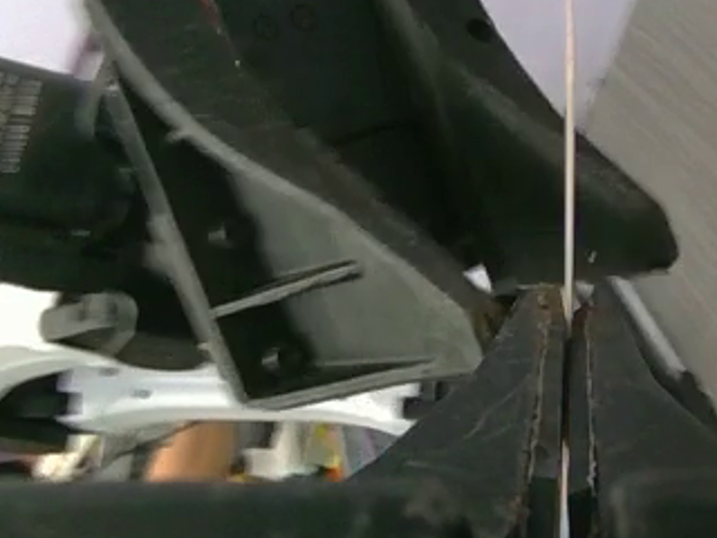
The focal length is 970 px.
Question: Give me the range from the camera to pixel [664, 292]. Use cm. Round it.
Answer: 60

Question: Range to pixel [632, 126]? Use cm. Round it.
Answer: 67

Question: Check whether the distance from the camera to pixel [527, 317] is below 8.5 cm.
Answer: no

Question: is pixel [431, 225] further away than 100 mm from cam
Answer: yes

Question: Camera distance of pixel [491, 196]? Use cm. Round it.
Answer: 22

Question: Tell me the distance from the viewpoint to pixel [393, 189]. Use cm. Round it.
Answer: 24

